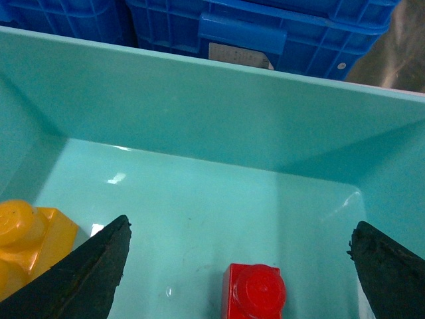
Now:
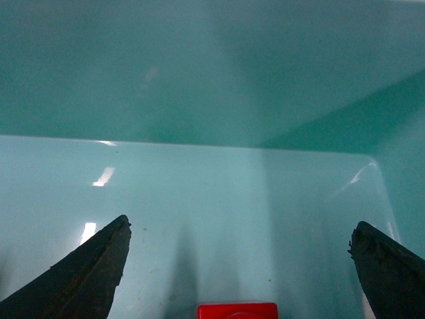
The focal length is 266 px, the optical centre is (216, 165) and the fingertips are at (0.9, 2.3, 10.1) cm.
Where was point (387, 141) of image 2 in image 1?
[368, 176]
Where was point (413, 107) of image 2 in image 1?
[386, 153]
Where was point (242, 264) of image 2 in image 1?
[256, 251]
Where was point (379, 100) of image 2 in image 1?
[362, 147]
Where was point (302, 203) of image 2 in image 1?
[303, 215]
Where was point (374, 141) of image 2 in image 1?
[359, 175]
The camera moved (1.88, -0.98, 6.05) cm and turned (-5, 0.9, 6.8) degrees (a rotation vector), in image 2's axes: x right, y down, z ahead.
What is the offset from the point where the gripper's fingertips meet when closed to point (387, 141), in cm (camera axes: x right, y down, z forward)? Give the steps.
Match in image 1: (368, 176)
Lens distortion: small
Without the rotation = (368, 176) rotated by (5, -0.9, -6.8) degrees = (362, 135)
Parallax in x = 362 − 387 = -25 px
Pixels from centre = 362 − 216 = 146 px
Depth = (focal length × move right − pixels from centre × move ahead) / parallax = (266 × 1.88 − 146 × 6.05) / (-25) = (500.08 − 883.3) / (-25) = -383.22 / (-25) = 15.3 cm
Right of the camera = (x − centre x) × depth / focal length = (387 − 216) × 15.3 / 266 = 9.8 cm
Down from the camera = (y − centre y) × depth / focal length = (141 − 165) × 15.3 / 266 = -1.4 cm
Offset = (right, down, depth) − fingertips = (9.8, -1.4, 15.3) − (0.9, 2.3, 10.1) = (8.9, -3.7, 5.2) cm
Between the fingers? no
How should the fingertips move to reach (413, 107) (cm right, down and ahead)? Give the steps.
Match in image 1: (386, 153)
Lens distortion: small
Without the rotation = (386, 153) rotated by (5, -0.9, -6.8) degrees = (378, 110)
Parallax in x = 378 − 413 = -35 px
Pixels from centre = 378 − 216 = 162 px
Depth = (focal length × move right − pixels from centre × move ahead) / parallax = (266 × 1.88 − 162 × 6.05) / (-35) = (500.08 − 980.1) / (-35) = -480.02 / (-35) = 13.7 cm
Right of the camera = (x − centre x) × depth / focal length = (413 − 216) × 13.7 / 266 = 10.1 cm
Down from the camera = (y − centre y) × depth / focal length = (107 − 165) × 13.7 / 266 = -3.0 cm
Offset = (right, down, depth) − fingertips = (10.1, -3.0, 13.7) − (0.9, 2.3, 10.1) = (9.2, -5.3, 3.6) cm
Between the fingers? no
